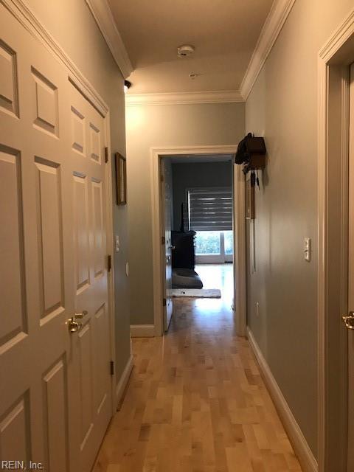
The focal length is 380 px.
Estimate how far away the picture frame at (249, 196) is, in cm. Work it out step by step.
Edge pixels: (250, 179), (250, 219)
Real size ≈ 38.7 cm
Size in pixels = 219 - 179 = 40 px
Distance from the camera = focal length · real size / size in pixels = 380 · 38.7 / 40 = 367.7 cm
